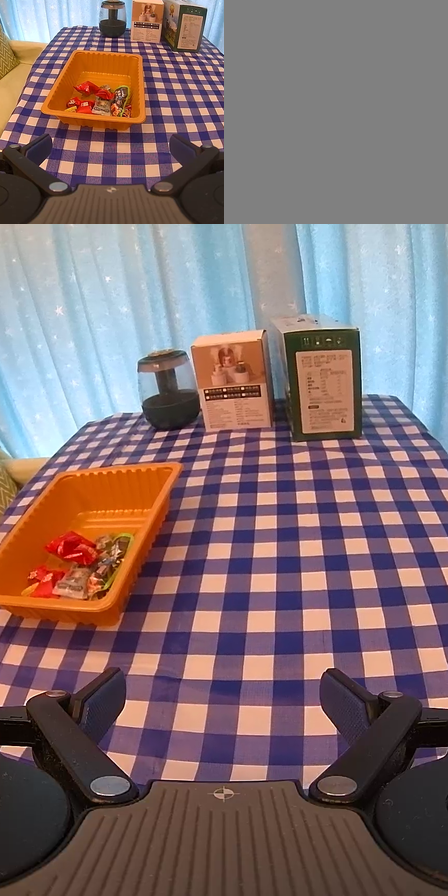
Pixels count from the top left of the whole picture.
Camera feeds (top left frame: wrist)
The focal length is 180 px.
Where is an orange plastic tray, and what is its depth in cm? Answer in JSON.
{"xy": [58, 98], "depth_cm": 41.4}
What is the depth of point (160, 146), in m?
0.36
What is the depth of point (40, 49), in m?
1.17
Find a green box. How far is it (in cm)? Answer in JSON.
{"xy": [184, 22], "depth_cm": 62.5}
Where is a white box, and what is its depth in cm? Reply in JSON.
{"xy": [147, 20], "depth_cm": 71.0}
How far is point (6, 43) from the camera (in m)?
1.15
